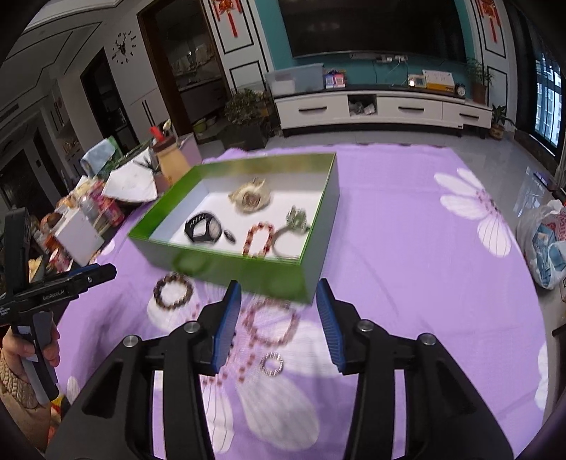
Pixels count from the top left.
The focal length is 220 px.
### Of the two, the spot at (448, 312) and the purple flowered cloth seen at (407, 230), which is closest to the camera?
the spot at (448, 312)

### In this picture, how far from the camera is the green box seen at (248, 271)?
~20.3 cm

### How far is it from the green box seen at (248, 271) over to the cream watch seen at (251, 195)?
~16.6 cm

### Between the cream watch seen at (251, 195) and the spot at (327, 68), which is further from where the shot was taken?
the spot at (327, 68)

### Could you tell me how far apart the spot at (102, 210) and the purple flowered cloth seen at (407, 230) really are?
~67.9 cm

### Which is further off, the spot at (437, 107) or the spot at (102, 210)?
the spot at (437, 107)

### Estimate, in the real 3D scene, the distance from the spot at (232, 112) to the spot at (327, 68).
~97.0 cm

